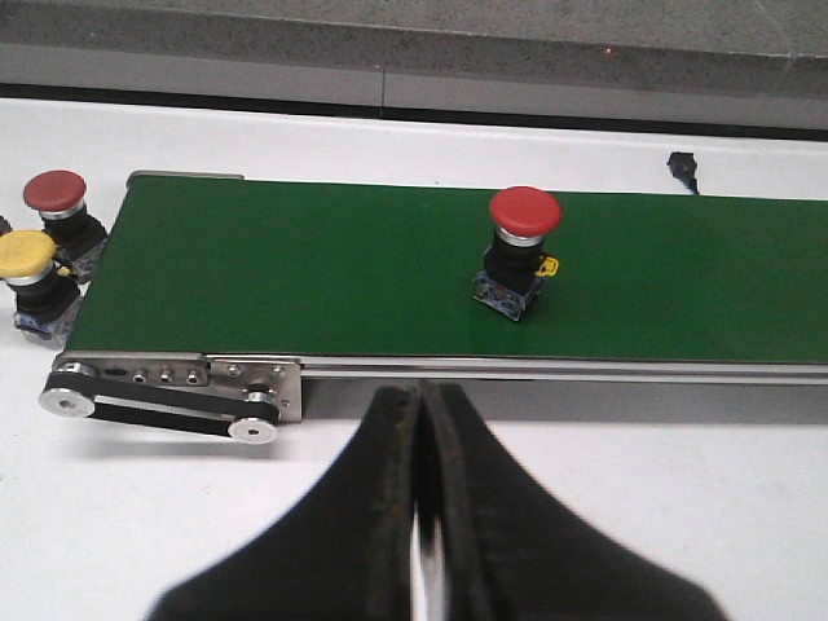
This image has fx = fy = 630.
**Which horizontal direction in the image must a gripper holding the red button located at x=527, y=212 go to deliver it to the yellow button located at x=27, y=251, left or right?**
left

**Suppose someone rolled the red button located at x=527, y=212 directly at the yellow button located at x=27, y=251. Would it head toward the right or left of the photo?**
left

